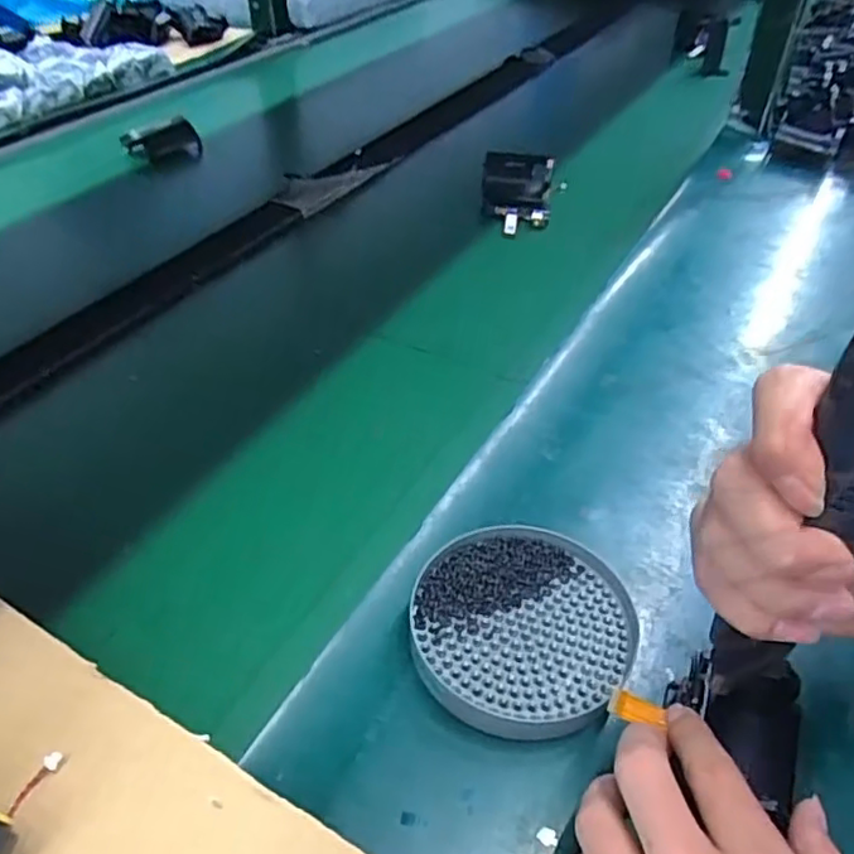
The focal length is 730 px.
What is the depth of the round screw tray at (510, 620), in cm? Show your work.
Endpoints: (408, 636), (640, 636)
True span: about 11.9 cm
Apparent span = 640 - 408 = 232 px
Depth = focal length * true span / apparent span = 730 * 11.9 / 232 = 37.4 cm
